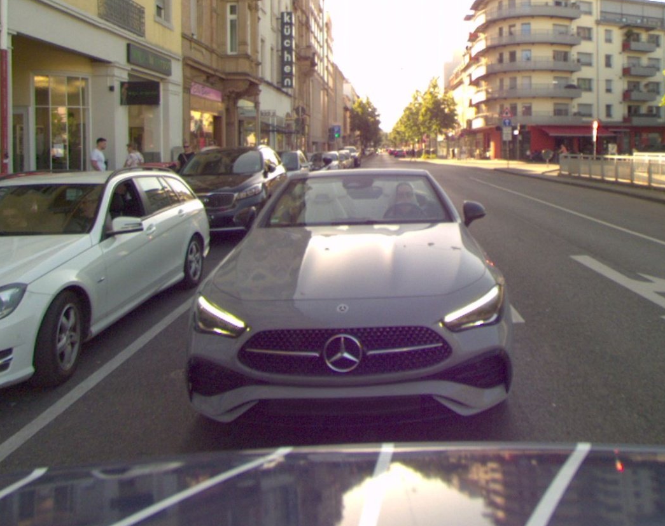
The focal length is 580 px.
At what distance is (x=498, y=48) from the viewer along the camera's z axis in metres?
58.4

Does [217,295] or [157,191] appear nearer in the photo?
[217,295]

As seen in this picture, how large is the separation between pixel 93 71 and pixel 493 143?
5456cm

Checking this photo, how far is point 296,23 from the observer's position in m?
42.4

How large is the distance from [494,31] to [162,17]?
50.5 meters

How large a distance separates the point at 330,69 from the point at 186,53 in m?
51.8

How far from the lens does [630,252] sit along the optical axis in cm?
869

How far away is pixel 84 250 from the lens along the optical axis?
18.1 ft

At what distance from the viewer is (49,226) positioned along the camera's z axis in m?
6.70

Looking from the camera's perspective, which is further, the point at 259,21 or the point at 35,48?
the point at 259,21

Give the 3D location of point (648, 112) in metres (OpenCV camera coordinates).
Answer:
(35.70, -16.60, 60.15)

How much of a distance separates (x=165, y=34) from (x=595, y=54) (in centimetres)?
5537

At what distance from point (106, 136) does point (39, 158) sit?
8.17 ft

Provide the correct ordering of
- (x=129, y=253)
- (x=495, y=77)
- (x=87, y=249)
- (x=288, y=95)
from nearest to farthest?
(x=87, y=249)
(x=129, y=253)
(x=288, y=95)
(x=495, y=77)

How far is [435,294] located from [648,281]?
15.4 ft

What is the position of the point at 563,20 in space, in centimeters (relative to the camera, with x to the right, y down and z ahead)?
(2457, -2539, 5594)

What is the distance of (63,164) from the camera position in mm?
15953

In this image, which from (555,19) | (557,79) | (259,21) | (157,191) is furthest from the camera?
(555,19)

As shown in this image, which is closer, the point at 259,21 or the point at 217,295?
the point at 217,295

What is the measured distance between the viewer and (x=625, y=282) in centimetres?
682

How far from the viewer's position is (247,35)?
22906 millimetres

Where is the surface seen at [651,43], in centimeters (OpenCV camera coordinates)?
(3605, -2437, 5892)

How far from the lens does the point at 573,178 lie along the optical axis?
82.6 ft
